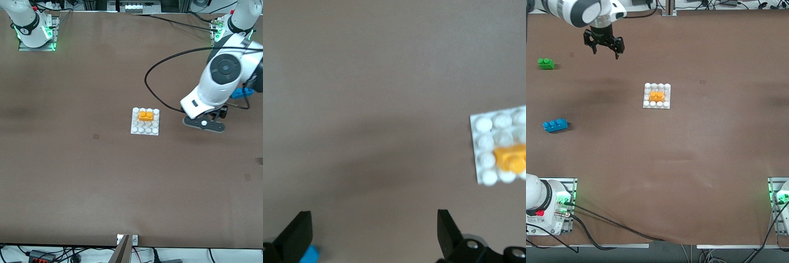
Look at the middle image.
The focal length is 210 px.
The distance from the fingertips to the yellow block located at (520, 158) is 267 mm.
